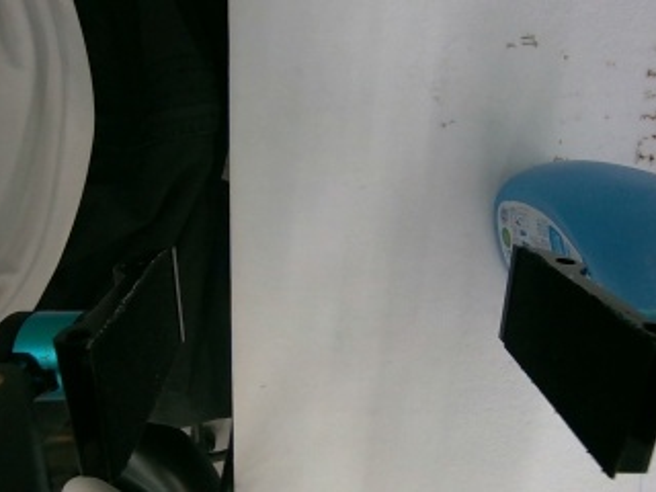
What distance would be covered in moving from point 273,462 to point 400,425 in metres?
0.087

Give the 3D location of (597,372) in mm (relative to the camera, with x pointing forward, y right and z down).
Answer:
(80, 46, 22)

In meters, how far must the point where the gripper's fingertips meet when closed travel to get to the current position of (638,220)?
0.099

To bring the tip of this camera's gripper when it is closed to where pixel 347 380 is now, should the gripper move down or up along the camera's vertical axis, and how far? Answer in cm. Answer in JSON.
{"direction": "down", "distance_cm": 7.8}

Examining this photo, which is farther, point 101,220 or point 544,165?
point 101,220

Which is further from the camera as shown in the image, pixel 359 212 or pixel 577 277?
pixel 359 212

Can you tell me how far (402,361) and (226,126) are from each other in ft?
0.586

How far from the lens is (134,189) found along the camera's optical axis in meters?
0.256

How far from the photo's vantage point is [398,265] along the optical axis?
26.8cm

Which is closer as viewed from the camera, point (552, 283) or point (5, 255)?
point (552, 283)

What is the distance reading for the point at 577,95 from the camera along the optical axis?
0.249 metres

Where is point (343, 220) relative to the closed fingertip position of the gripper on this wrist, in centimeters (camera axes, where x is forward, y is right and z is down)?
(15.2, 0.8, -2.2)

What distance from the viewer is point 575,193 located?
7.10 inches

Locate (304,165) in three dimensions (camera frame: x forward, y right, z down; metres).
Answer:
(0.261, -0.014, -0.047)

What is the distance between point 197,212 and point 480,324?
0.184 meters

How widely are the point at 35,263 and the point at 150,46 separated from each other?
140 millimetres

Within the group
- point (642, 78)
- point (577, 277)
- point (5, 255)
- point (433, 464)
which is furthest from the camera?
point (433, 464)

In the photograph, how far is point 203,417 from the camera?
322 millimetres

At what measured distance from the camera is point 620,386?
0.247 feet

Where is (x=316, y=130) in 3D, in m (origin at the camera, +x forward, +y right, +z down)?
(0.257, -0.007, -0.067)

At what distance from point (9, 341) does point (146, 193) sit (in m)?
0.202

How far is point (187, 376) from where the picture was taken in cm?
29.8

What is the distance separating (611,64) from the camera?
24.6 cm

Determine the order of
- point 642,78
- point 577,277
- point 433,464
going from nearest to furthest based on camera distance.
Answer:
point 577,277
point 642,78
point 433,464

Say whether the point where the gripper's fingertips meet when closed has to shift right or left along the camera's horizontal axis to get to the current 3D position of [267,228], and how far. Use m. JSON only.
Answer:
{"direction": "left", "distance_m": 0.037}

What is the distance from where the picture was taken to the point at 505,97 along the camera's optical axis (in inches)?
9.87

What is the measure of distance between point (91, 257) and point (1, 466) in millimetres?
248
